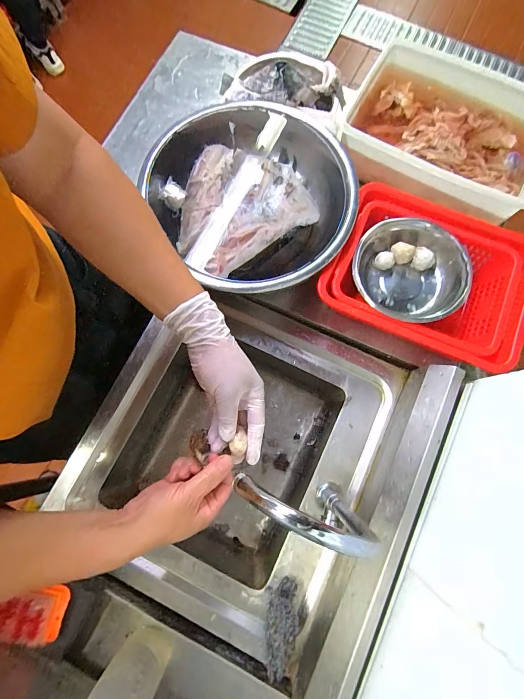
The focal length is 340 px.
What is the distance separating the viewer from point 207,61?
740 millimetres

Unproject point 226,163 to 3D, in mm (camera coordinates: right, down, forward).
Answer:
(-59, -313, 570)

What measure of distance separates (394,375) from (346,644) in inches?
15.28

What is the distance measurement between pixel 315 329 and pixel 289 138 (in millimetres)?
339

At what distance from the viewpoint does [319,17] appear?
1812 mm

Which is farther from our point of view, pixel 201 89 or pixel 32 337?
pixel 201 89

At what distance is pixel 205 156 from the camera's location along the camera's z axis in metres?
0.57

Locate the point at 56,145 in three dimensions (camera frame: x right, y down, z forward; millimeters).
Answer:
(-193, -191, 317)

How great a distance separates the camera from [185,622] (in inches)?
20.04

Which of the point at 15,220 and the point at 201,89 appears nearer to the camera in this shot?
the point at 15,220

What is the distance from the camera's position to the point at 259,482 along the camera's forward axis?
69.9 centimetres

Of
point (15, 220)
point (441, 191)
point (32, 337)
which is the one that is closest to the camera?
point (15, 220)

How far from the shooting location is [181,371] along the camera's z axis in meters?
0.69

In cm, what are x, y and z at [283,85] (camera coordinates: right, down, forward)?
(4.0, -49.7, 63.5)

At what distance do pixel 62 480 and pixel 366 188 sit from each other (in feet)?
2.24

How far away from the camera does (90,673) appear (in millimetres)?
456

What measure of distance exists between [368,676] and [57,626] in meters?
0.41

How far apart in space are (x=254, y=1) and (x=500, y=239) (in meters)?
2.14

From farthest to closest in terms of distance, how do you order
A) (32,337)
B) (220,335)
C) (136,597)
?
(136,597) → (220,335) → (32,337)

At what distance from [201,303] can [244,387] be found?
11.1 cm

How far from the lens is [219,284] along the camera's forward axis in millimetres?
501

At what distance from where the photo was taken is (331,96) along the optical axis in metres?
0.65

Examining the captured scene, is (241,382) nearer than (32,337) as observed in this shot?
No
